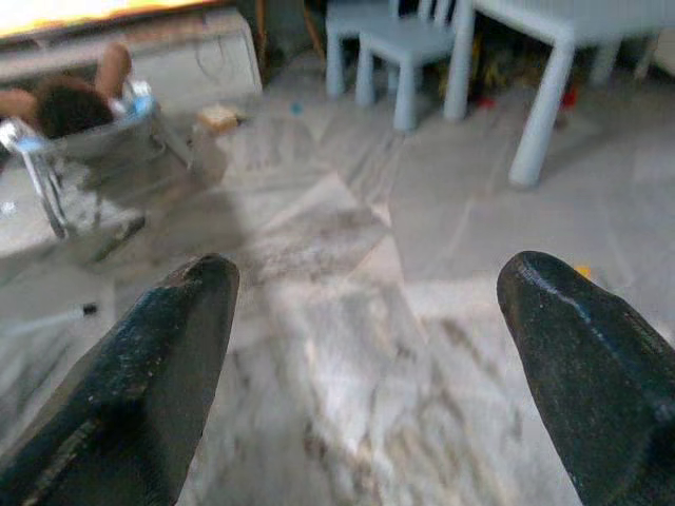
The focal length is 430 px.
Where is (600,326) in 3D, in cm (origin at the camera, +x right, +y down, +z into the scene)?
(4.3, 1.2, 6.8)

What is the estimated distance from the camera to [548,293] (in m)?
0.08

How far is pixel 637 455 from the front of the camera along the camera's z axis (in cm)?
6.0

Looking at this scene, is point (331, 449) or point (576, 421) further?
point (331, 449)

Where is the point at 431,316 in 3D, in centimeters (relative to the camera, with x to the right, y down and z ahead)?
(21.7, 14.9, 97.4)

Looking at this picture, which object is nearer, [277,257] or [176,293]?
[176,293]

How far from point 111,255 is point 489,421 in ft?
3.41

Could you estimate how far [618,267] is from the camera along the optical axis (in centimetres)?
102.4

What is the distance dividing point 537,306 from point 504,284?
16mm

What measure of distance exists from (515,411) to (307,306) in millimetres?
493

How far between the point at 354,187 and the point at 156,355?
1.27 m

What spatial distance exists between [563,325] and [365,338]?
2.927 feet

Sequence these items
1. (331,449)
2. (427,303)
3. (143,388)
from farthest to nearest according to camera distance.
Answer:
1. (427,303)
2. (331,449)
3. (143,388)

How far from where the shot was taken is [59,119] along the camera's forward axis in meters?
1.00

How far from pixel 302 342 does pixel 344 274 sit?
0.695ft

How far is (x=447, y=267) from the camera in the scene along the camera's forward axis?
1067 millimetres

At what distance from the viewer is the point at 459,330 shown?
946 millimetres

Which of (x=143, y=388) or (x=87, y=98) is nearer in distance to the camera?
(x=143, y=388)

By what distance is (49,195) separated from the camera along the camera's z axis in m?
1.13

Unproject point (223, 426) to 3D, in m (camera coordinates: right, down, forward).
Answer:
(-0.226, 0.347, 0.845)

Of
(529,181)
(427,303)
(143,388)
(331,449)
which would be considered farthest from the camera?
(529,181)

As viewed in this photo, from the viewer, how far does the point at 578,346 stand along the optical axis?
72mm

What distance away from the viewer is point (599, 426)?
2.64 inches
